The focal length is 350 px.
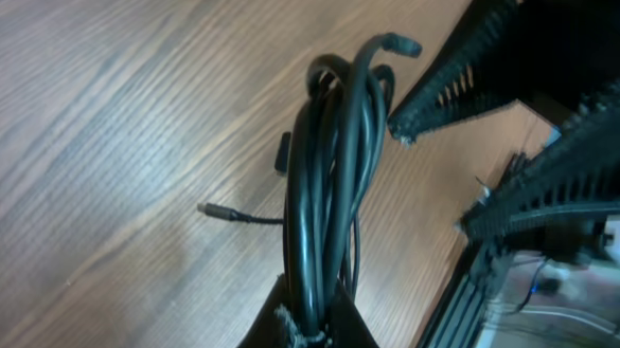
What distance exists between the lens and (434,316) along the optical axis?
46.4cm

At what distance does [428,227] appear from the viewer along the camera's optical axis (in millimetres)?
482

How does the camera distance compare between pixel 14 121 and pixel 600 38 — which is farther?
pixel 14 121

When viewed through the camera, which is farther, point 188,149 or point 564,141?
point 188,149

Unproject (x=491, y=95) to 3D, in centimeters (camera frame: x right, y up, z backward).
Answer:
(9.5, 4.1, -17.7)

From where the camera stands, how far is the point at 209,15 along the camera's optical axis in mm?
375

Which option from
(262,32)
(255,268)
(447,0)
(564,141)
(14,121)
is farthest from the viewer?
(447,0)

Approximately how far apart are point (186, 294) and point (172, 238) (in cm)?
5.6

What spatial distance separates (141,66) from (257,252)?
22.1cm

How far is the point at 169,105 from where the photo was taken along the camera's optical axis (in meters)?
0.346

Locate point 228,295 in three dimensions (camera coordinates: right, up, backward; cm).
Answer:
(-8.3, -12.4, -35.1)

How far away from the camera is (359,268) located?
423 mm

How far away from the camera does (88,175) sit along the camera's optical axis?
0.309 metres

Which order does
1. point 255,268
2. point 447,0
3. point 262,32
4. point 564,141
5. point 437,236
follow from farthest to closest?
point 447,0
point 437,236
point 262,32
point 255,268
point 564,141

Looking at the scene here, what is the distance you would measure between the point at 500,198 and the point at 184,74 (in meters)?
0.327

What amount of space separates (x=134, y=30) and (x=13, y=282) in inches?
9.67

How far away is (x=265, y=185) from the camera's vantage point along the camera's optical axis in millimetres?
382

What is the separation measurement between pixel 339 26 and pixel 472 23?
0.327 meters

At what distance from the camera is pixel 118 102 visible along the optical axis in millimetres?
326

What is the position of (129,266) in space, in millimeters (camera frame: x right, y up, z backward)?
(-164, -84, -315)

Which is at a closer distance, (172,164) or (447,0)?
(172,164)

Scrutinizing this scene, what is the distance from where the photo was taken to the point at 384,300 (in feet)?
1.427

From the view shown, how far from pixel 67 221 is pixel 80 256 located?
0.032 m
